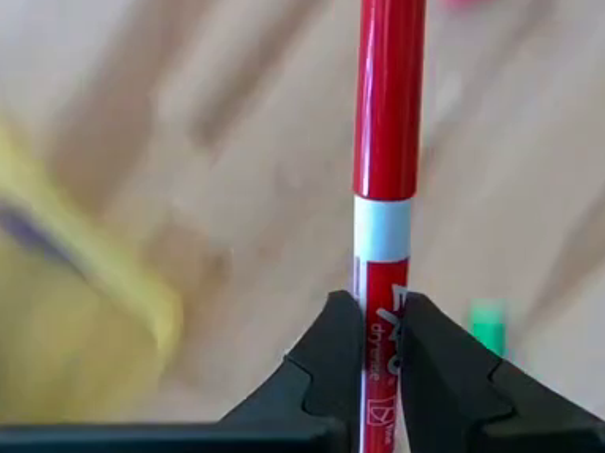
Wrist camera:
Say the depth of the spot at pixel <433, 22>. No need to be exact. Answer in a sentence. -> The distance from the camera to the spot at pixel <433, 22> is 271 mm.
what depth is the spot at pixel <310, 242> at
No need to be exact. Answer in a sentence. -> From where the picture was taken, the spot at pixel <310, 242> is about 283 mm away.
Checking: how far is the spot at pixel <161, 138> from the spot at pixel <114, 201>? No need to be exact. Answer in a sentence. -> Taking depth into account, the spot at pixel <161, 138> and the spot at pixel <114, 201> are 44 mm apart.
